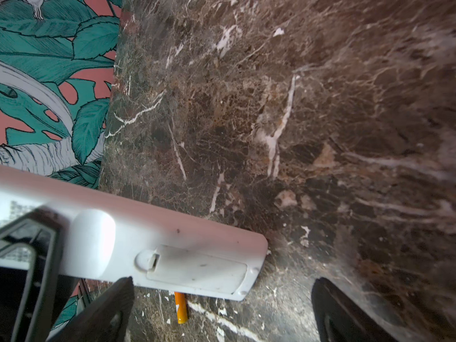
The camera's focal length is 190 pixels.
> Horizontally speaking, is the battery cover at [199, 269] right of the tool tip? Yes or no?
No
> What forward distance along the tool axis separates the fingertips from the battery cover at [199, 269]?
21 mm
